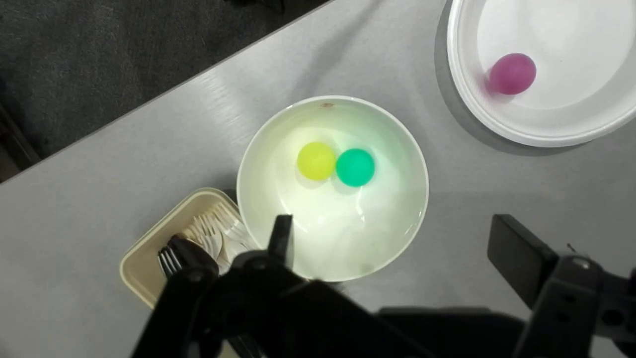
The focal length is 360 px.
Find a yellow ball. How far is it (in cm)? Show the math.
Pixel: (316, 160)
Edges: (311, 179), (321, 142)
Apparent size = √((321 − 311)² + (179 − 142)²) = 38 px
Physical size ≈ 3.9 cm
Depth = focal length × physical size ÷ apparent size = 360 × 3.9 ÷ 38 = 36.9 cm
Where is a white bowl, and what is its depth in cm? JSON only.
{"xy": [338, 224], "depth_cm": 40.0}
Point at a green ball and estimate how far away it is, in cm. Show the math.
Pixel: (355, 167)
Edges: (355, 148), (355, 187)
Apparent size = 187 − 148 = 39 px
Physical size ≈ 3.9 cm
Depth = focal length × physical size ÷ apparent size = 360 × 3.9 ÷ 39 = 36.0 cm
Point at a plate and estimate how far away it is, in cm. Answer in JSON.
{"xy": [576, 89], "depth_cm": 37.8}
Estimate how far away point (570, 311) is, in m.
0.087
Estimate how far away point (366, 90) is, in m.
0.385
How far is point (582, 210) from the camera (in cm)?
41.3
